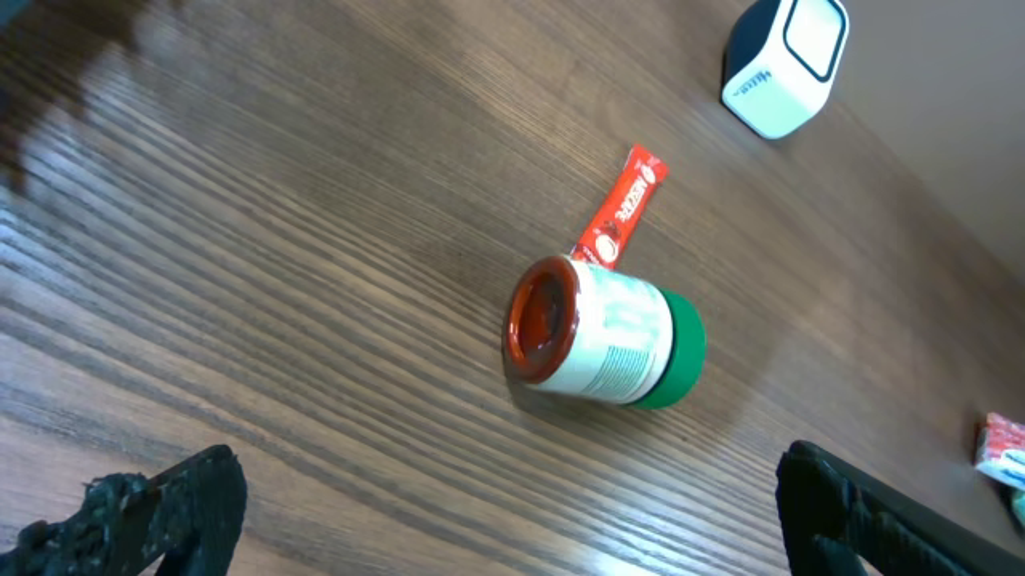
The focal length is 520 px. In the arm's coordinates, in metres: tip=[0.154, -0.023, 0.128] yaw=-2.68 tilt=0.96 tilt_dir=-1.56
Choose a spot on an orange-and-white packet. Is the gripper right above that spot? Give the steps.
Orange-and-white packet: pixel (599, 247)
Going straight down, the gripper lands at: (324, 481)
Gap right in the image ~ 0.144 m
Gap up in the image ~ 0.139 m
Image right, in the arm's axes = (cos(yaw), sin(yaw)) = (cos(-2.68), sin(-2.68)) = (-0.895, -0.445)
Image up, in the arm's axes = (-sin(yaw), cos(yaw)) = (0.445, -0.895)
Move = gap right * image right + gap up * image up = 0.144 * (-0.895, -0.445) + 0.139 * (0.445, -0.895) = (-0.067, -0.188) m
New position = tip + move = (0.154, -0.023) + (-0.067, -0.188) = (0.087, -0.211) m
Length of the move = sqrt((-0.067)**2 + (-0.188)**2) = 0.200 m
Lined up (within 0.02 m)? 0.200 >= 0.02, so no
